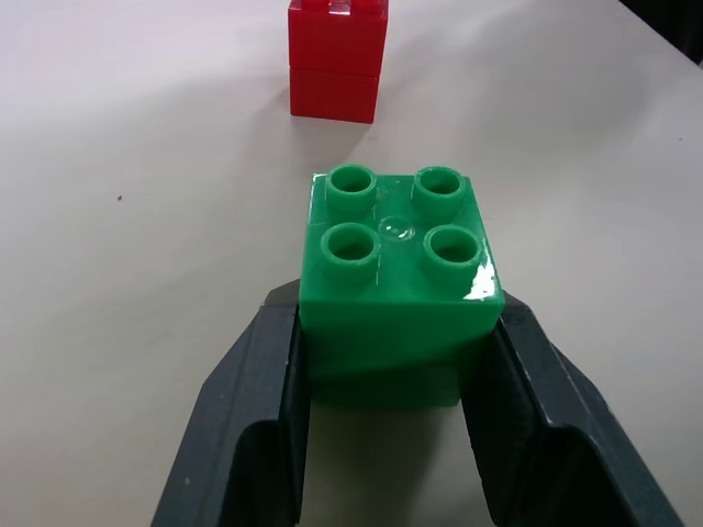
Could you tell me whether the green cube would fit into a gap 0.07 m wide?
Yes.
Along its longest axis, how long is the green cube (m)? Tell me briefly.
Probably 0.045 m.
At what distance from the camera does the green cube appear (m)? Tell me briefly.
Somewhere near 0.067 m.
